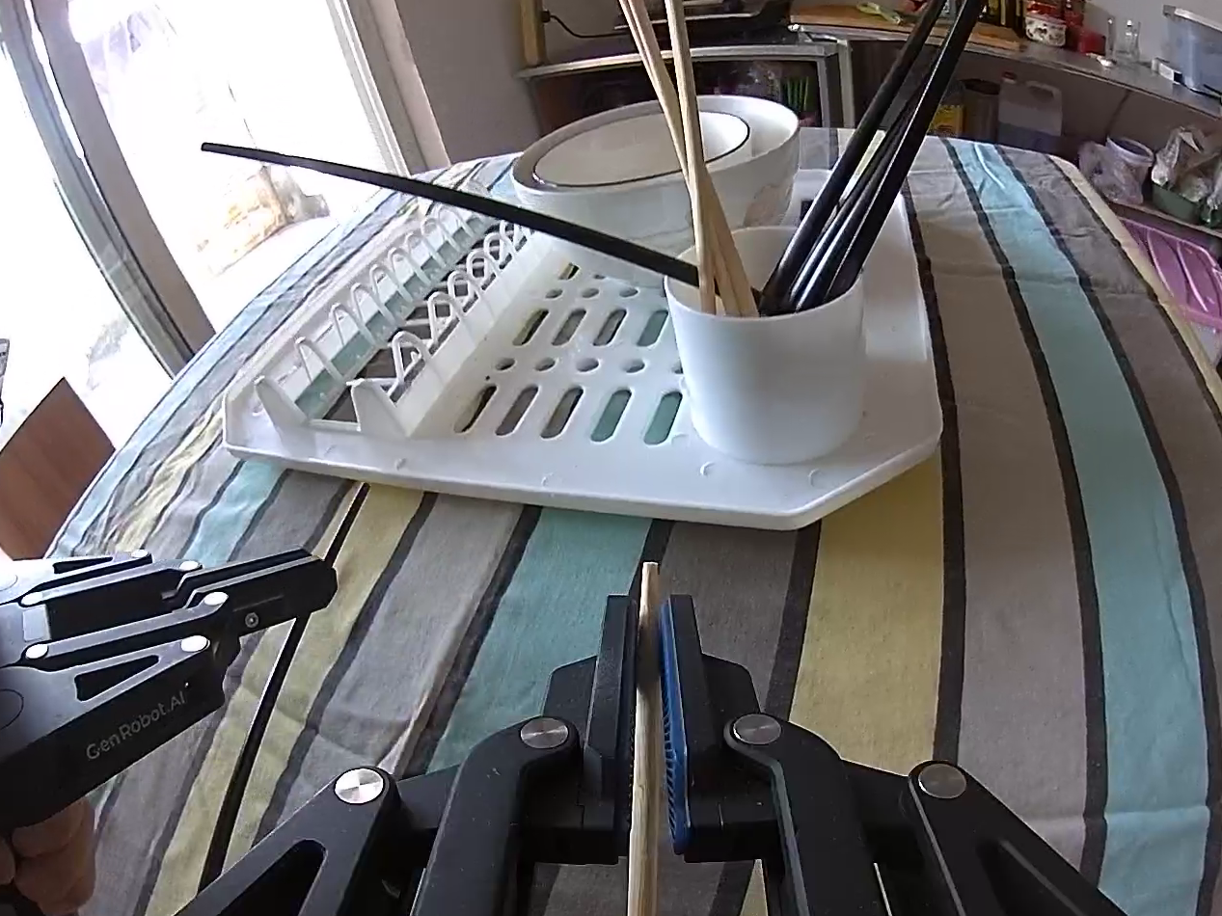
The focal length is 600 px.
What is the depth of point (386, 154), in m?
1.104
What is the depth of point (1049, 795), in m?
0.120
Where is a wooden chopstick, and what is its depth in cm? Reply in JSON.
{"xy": [728, 269], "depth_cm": 19.0}
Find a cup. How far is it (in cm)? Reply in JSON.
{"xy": [776, 390], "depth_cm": 18.1}
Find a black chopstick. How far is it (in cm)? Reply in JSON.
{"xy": [776, 290], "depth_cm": 19.8}
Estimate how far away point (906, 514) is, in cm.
19.5
